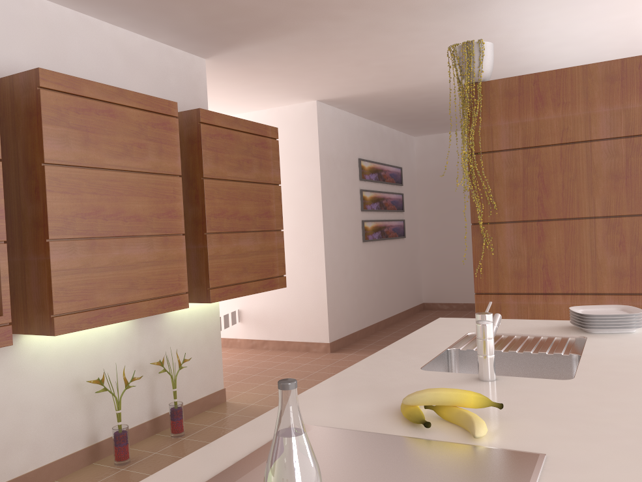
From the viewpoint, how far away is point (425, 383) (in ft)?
4.89

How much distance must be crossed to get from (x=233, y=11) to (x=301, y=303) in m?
3.21

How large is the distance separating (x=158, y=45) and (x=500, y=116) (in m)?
2.21

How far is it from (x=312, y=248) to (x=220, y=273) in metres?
2.20

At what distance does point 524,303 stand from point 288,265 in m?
3.08

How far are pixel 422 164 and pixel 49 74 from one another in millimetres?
6300

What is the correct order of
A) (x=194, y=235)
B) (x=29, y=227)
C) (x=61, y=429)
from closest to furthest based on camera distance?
(x=29, y=227)
(x=61, y=429)
(x=194, y=235)

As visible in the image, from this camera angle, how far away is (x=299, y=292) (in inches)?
231

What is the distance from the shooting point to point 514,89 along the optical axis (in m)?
3.19

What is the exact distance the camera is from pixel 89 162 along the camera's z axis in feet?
9.15

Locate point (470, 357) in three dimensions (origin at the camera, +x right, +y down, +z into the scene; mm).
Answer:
(490, 381, 1891)

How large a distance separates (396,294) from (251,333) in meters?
2.15

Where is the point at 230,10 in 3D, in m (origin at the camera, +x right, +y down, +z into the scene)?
(-0.52, -1.32, 3.32)

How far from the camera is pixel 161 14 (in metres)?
3.32

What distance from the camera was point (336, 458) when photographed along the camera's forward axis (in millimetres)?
1013

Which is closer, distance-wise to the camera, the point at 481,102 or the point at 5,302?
the point at 5,302

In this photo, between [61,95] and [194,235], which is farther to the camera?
[194,235]

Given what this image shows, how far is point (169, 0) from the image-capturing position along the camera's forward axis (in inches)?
123

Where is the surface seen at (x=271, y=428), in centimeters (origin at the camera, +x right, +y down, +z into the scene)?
(-10, 39, 121)

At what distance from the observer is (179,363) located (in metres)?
3.58

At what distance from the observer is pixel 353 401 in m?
1.36

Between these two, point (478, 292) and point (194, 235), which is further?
point (194, 235)

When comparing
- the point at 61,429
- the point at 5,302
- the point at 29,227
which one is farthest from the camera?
the point at 61,429
